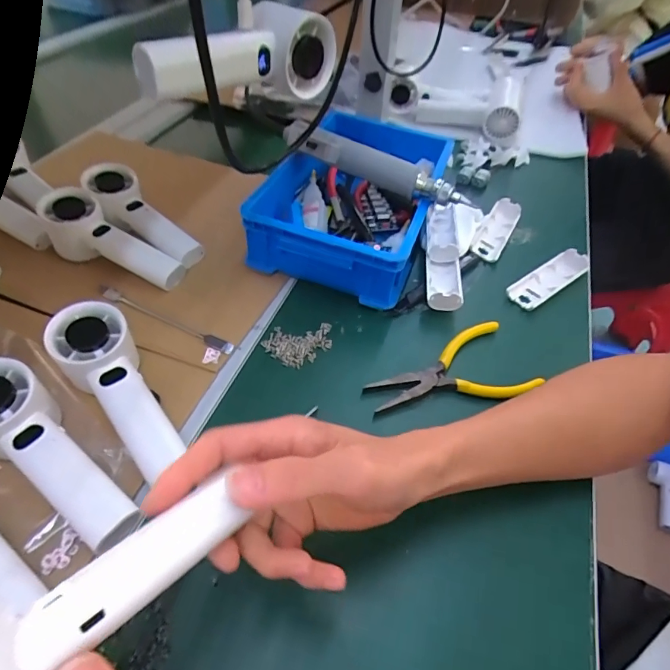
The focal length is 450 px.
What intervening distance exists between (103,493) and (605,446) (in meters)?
0.34

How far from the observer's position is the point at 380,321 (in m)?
0.44

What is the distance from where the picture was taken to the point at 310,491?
213 millimetres

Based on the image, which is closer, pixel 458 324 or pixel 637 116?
pixel 458 324

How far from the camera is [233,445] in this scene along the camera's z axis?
23.2cm

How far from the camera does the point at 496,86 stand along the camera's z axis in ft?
2.23

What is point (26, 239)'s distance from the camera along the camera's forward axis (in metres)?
0.48

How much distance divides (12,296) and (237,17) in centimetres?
34.4

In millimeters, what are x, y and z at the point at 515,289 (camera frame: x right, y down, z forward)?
(188, -47, 467)

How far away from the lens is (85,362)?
0.34 metres

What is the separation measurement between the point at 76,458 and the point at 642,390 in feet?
1.29

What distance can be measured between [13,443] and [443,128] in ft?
2.33

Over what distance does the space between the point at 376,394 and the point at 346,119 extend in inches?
14.87

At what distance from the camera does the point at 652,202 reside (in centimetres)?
83.7

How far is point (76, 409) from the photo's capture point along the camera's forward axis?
0.36 m

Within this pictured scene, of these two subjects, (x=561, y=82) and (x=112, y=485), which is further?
(x=561, y=82)

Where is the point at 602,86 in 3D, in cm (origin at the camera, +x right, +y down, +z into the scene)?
(46.6, -43.3, 78.1)

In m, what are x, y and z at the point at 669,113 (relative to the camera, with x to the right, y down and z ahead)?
(0.628, -0.416, 0.841)

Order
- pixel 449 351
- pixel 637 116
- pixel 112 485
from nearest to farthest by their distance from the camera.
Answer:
1. pixel 112 485
2. pixel 449 351
3. pixel 637 116

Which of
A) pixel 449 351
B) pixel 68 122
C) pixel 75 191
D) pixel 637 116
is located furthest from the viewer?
pixel 68 122

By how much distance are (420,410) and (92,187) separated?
41.3cm

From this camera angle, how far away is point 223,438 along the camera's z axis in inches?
9.16
